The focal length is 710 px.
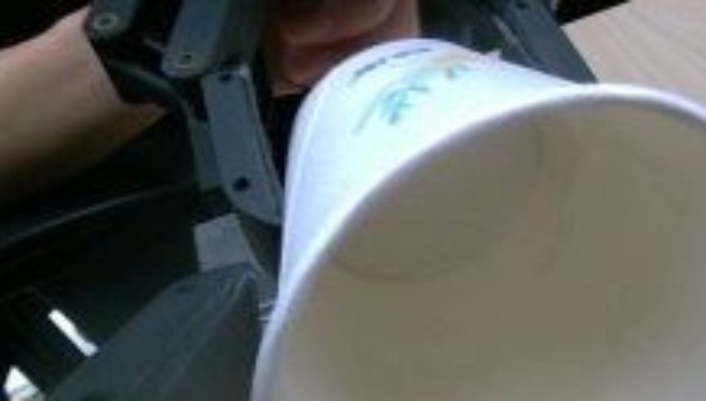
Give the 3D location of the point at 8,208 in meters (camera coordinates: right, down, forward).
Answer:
(-0.179, 0.006, 0.403)

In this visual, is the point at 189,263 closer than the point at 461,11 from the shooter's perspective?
No

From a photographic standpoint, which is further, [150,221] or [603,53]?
[603,53]

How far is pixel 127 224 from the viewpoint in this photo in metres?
0.390

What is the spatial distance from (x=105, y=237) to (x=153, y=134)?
3.01 inches

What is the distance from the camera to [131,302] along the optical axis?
1.467 feet

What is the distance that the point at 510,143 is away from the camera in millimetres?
139

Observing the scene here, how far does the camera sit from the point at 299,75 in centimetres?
21.4

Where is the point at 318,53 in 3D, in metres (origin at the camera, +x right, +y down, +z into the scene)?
(-0.009, -0.042, 0.209)

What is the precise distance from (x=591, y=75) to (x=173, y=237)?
31.1cm

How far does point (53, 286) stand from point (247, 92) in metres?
0.330

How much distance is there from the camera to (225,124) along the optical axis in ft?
0.445

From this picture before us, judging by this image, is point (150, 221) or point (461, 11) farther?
point (150, 221)

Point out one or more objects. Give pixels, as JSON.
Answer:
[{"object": "cup", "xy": [539, 341]}]

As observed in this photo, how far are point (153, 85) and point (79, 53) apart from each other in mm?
218

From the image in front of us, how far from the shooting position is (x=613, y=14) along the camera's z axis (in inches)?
18.11

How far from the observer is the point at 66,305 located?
1.444 feet

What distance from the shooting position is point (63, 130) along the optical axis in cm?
37.2
